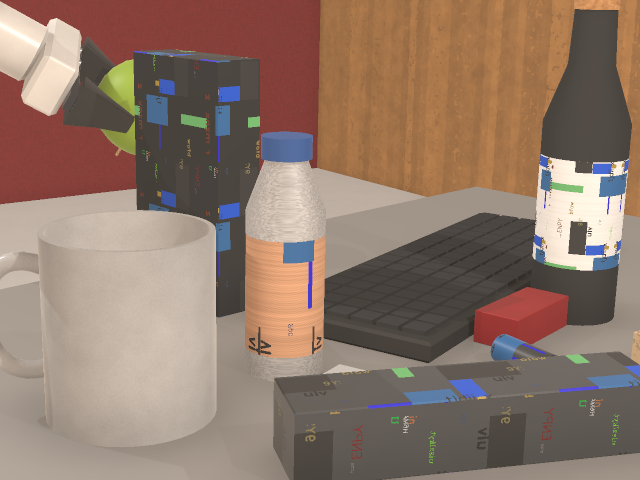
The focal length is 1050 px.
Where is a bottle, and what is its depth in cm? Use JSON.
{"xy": [285, 262], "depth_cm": 59.8}
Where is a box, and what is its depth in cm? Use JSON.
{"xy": [200, 149], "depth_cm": 71.1}
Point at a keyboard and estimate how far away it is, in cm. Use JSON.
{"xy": [429, 287], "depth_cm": 75.0}
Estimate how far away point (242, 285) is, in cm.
73.6
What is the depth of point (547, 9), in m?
3.650
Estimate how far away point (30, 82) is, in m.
0.791
